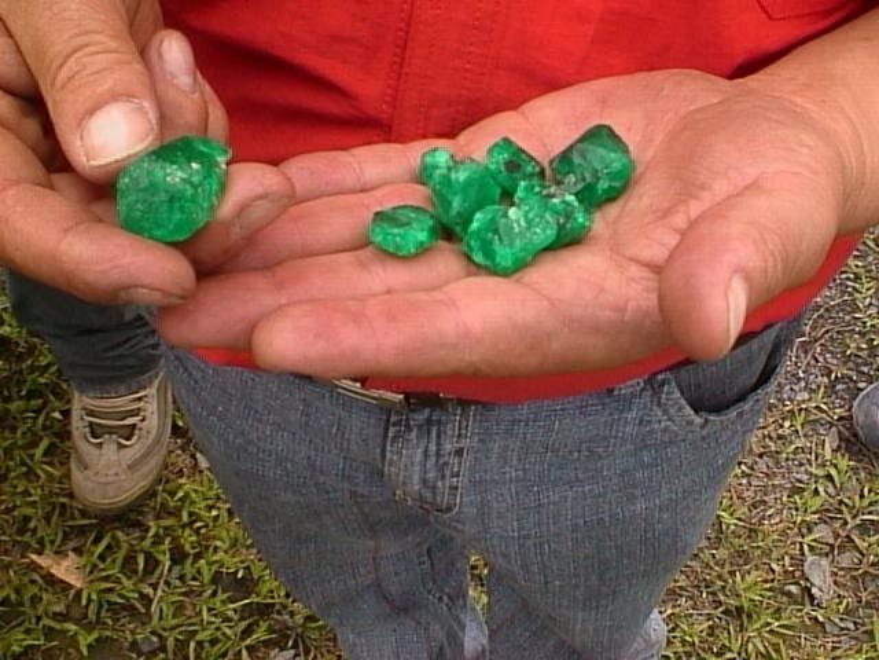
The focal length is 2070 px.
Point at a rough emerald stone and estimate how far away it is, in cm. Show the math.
Pixel: (172, 189)
Edges: (122, 226), (227, 149)
Size in pixels = √((227 − 122)² + (226 − 149)²) = 130 px
Real size ≈ 3.2 cm
Distance from the camera = focal length × real size ÷ size in pixels = 2070 × 3.2 ÷ 130 = 51.0 cm
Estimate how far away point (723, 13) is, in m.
0.56
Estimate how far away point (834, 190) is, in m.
0.51
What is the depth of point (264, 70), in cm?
57.9
